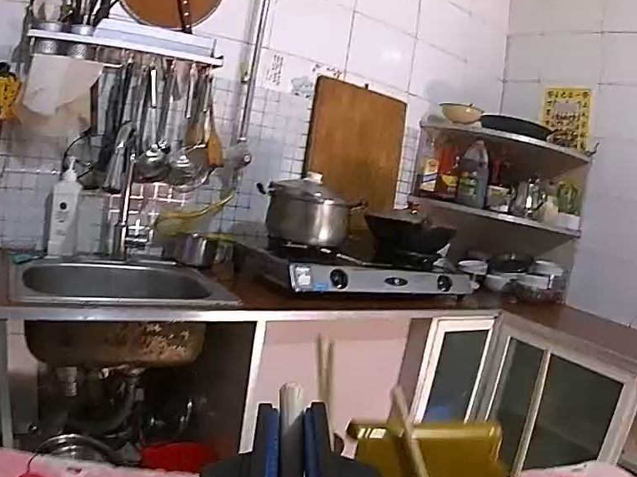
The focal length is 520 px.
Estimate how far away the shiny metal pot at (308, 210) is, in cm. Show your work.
True size ≈ 29.3 cm
Edges: (265, 222), (363, 202)
Size in the image = √((363 - 265)² + (222 - 202)²) = 100 px
Depth = focal length · true size / size in the image = 520 · 29.3 / 100 = 152.4 cm
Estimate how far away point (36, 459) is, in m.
0.432
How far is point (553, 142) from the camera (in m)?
1.999
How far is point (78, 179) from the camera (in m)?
1.373
